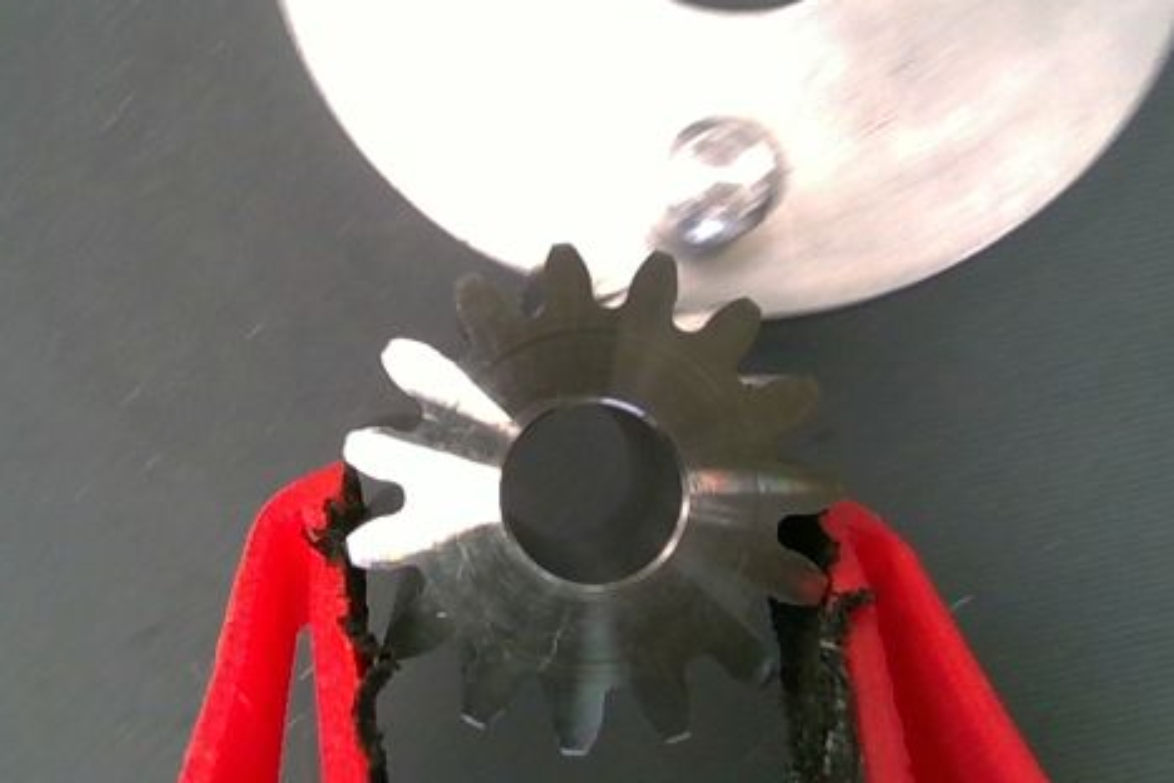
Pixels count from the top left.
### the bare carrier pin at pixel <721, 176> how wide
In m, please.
Somewhere near 0.016 m.

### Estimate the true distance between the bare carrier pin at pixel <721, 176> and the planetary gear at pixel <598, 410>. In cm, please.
6.4 cm

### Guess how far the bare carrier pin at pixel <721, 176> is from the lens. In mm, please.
It's 135 mm away.

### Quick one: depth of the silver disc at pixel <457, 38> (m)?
0.139 m, roughly.

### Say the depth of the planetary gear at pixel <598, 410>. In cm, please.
Roughly 8.1 cm from the viewpoint.

